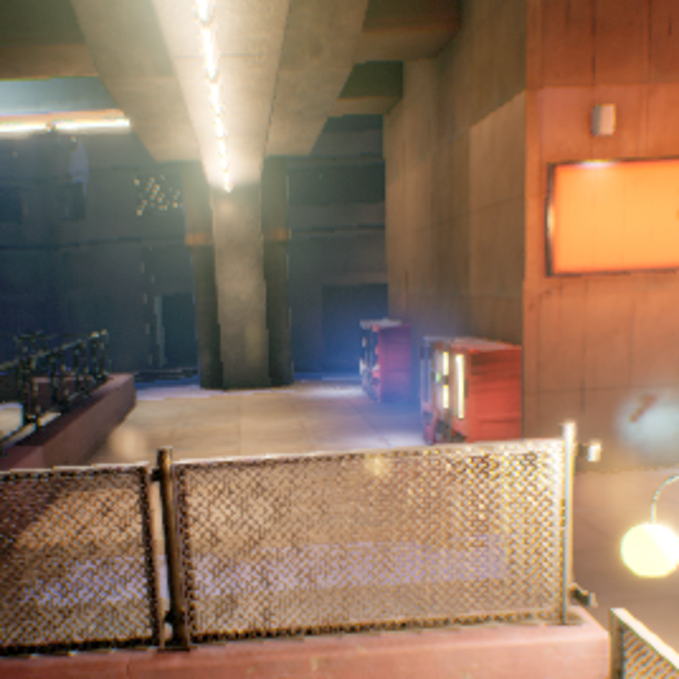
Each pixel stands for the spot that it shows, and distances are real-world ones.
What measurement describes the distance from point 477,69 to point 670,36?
3257 millimetres

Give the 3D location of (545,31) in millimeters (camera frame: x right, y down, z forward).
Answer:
(2914, -4330, 12886)

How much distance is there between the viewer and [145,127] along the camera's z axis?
18.7m

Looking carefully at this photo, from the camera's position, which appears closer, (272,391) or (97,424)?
(97,424)

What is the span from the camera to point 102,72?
46.7ft

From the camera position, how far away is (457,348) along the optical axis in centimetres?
1375

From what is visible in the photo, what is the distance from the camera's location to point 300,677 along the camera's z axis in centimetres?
479

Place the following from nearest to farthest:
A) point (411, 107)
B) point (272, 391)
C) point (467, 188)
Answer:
1. point (467, 188)
2. point (411, 107)
3. point (272, 391)

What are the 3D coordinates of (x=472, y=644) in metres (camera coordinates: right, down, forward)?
(0.82, 1.92, 4.92)

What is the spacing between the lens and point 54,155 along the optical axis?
37713 mm

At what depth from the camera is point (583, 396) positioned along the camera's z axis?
43.6ft

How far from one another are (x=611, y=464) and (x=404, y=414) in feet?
23.1

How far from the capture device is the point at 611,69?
13.0m

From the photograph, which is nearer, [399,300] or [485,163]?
[485,163]

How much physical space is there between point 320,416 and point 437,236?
199 inches

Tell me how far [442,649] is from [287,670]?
971 millimetres

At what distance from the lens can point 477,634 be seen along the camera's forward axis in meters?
5.03

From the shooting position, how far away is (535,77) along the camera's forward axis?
12902 millimetres

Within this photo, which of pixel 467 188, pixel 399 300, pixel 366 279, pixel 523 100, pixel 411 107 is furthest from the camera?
pixel 366 279

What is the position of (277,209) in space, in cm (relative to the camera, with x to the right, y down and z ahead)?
(-206, -387, 2608)

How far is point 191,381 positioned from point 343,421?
1519 centimetres

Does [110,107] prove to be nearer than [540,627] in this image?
No

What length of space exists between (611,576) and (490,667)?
411 centimetres
